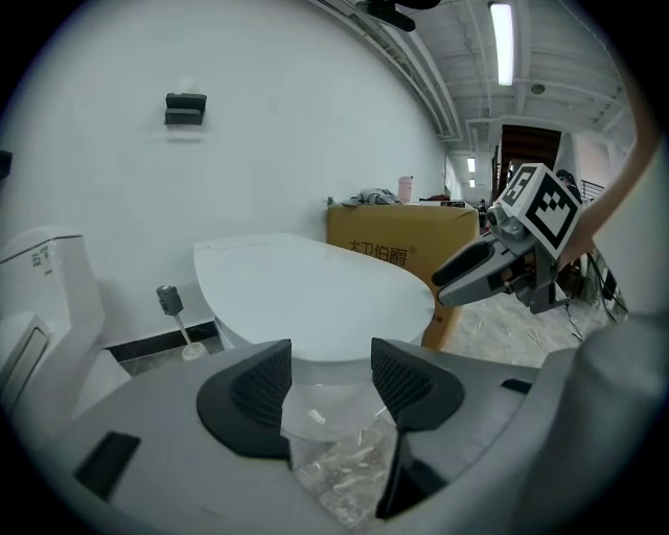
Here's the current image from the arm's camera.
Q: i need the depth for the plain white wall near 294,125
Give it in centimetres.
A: Looks like 71.0 cm.
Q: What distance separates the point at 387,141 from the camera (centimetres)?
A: 129.5 cm.
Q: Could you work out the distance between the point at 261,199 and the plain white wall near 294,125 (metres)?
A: 0.476 m or so.
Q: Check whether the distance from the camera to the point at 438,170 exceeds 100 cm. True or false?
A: True
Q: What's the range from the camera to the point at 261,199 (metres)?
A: Its depth is about 0.724 m.
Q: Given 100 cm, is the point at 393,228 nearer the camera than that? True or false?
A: True
